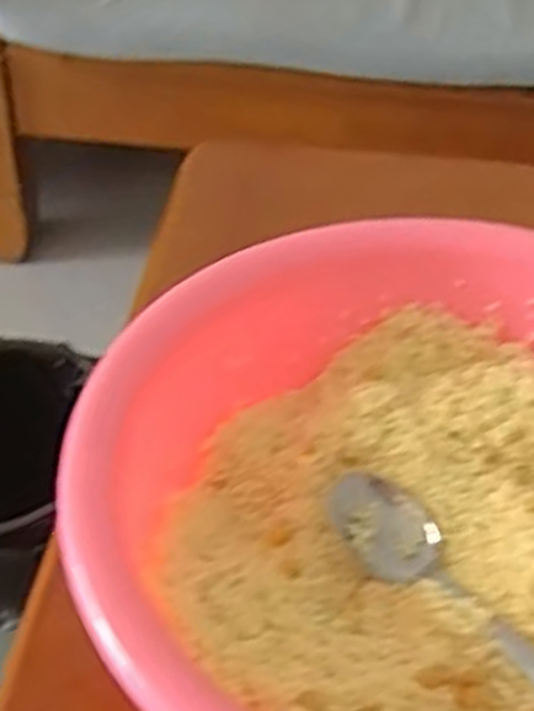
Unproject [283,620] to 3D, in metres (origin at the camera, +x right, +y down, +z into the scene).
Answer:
(0.008, 0.117, 0.446)

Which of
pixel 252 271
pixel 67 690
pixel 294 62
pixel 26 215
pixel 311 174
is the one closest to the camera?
pixel 67 690

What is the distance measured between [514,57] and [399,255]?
2.305 ft

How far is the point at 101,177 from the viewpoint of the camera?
5.022 feet

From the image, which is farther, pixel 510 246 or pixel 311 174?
pixel 311 174

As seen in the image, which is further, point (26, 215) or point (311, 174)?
point (26, 215)

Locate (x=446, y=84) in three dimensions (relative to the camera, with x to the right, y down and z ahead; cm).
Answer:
(21.8, -33.1, 117.6)

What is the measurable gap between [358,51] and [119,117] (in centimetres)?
31.2

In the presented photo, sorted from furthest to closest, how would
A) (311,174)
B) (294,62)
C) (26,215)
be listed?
(26,215) > (294,62) > (311,174)

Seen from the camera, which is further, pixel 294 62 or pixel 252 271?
pixel 294 62

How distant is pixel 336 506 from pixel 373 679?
9.5cm

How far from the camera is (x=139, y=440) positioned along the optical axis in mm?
492

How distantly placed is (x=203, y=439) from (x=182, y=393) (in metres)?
0.030

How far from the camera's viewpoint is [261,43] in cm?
119.0

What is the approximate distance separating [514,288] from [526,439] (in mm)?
102

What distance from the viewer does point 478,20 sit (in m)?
1.170

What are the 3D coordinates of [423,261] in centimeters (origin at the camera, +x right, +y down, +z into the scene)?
(9.1, -5.5, 56.4)

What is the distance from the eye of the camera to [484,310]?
1.884 ft

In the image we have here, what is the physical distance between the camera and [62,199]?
1.556 metres

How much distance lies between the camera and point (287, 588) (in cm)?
46.7

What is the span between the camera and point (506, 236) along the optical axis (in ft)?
1.814

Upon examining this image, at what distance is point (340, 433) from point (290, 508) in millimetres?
45

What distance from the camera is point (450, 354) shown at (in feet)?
1.860
